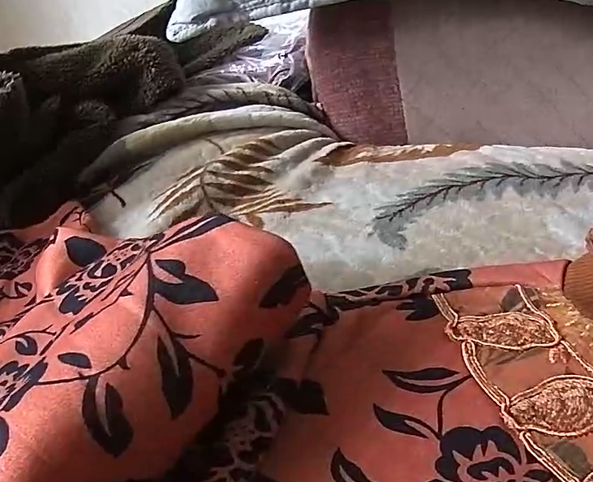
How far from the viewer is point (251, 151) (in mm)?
450

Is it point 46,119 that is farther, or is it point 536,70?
point 46,119

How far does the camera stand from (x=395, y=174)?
39.6 centimetres

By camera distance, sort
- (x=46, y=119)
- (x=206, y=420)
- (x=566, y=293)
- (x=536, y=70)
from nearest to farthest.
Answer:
1. (x=206, y=420)
2. (x=566, y=293)
3. (x=536, y=70)
4. (x=46, y=119)

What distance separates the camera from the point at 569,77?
40.6 centimetres

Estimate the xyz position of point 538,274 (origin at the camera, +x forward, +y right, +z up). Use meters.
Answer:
(0.237, 0.125, -0.012)

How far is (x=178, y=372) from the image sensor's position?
0.528 feet

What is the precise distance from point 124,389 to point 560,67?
1.477ft

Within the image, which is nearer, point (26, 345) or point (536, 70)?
point (26, 345)

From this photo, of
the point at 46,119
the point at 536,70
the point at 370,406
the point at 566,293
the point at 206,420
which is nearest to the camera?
the point at 206,420

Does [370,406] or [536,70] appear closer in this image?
[370,406]

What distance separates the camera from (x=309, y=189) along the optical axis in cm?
39.2

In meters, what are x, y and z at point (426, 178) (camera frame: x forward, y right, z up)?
(0.381, 0.099, 0.052)

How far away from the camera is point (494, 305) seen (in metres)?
0.229

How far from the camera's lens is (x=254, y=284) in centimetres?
18.6

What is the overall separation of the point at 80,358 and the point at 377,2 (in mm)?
432

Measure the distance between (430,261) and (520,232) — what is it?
6.6 centimetres

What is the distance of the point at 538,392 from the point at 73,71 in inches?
21.54

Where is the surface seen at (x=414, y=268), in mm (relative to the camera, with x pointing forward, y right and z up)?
(279, 67, -15)

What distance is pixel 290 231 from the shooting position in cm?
34.1

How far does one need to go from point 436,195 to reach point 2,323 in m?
0.318

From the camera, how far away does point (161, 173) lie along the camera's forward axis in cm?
45.6

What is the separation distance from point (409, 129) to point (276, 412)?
14.54 inches
